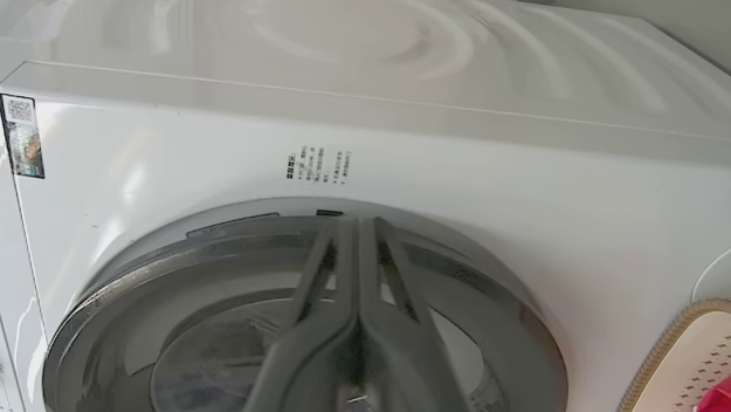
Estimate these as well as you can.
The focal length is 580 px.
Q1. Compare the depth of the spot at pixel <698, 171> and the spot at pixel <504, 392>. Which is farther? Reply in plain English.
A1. Probably the spot at pixel <504, 392>.

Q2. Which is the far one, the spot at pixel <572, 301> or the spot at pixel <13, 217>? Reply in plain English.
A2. My answer is the spot at pixel <572, 301>.

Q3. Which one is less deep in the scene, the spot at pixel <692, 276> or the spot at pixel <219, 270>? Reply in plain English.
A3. The spot at pixel <219, 270> is nearer.

